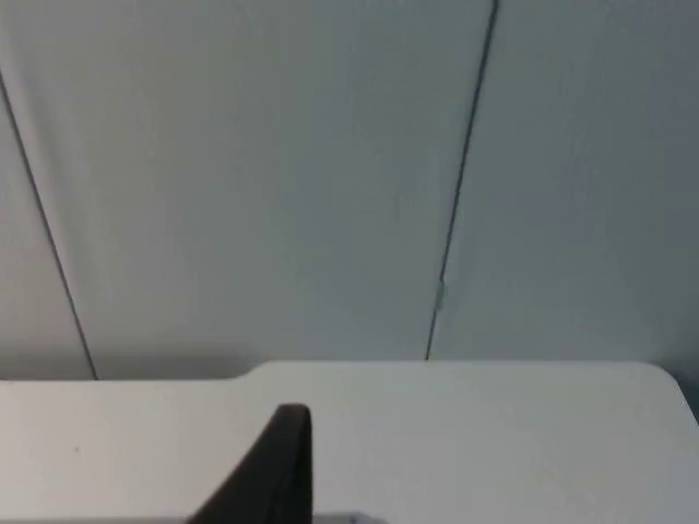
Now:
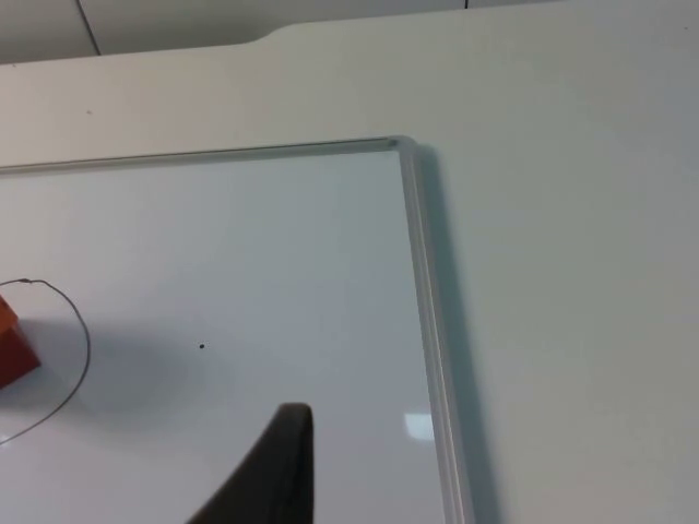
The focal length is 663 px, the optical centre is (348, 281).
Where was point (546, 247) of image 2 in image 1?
out of view
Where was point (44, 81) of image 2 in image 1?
[40, 409]
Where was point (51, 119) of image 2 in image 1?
[43, 460]
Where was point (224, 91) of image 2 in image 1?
[207, 439]
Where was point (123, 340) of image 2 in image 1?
out of view
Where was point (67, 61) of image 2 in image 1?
[64, 386]
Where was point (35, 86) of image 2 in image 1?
[31, 415]
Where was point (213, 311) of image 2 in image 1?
out of view
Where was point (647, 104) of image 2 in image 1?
[580, 502]
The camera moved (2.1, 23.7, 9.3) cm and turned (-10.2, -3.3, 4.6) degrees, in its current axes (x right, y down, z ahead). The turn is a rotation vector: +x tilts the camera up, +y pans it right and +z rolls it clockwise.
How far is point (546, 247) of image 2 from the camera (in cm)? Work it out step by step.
Same point in image 1: out of view, so can't triangulate
Depth ~ 49.5 cm
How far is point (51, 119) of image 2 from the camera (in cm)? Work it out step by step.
Same point in image 1: (43, 460)
Lens distortion: small
With the camera's turn undone = (43, 460) rotated by (10.2, 3.3, -4.6) degrees = (107, 356)
Shift in y = 356 - 119 = 237 px
Pixels from centre = 356 - 281 = 75 px
Depth = (focal length * move down - pixels from centre * move ahead) / shift = (663 * 23.7 - 75 * 9.3) / 237 = (15713.1 - 697.5) / 237 = 15015.6 / 237 = 63.4 cm
